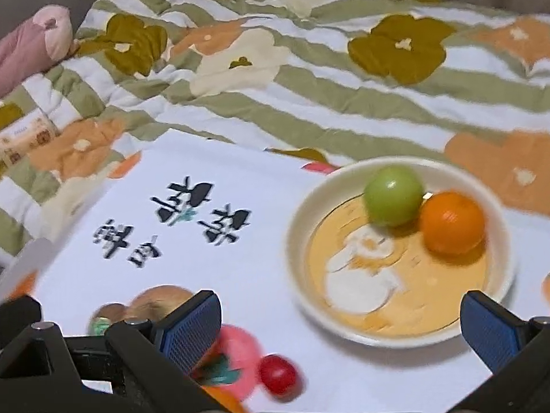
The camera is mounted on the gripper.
Measure the width of the green fruit from the image. Round it. Spell it out.
five centimetres
What's the depth to the small orange at (454, 221)? Round it. Spell it out.
thirty-five centimetres
With the gripper opened to 3 centimetres, will the small orange at (454, 221) fit between the fingers? Yes or no?
no
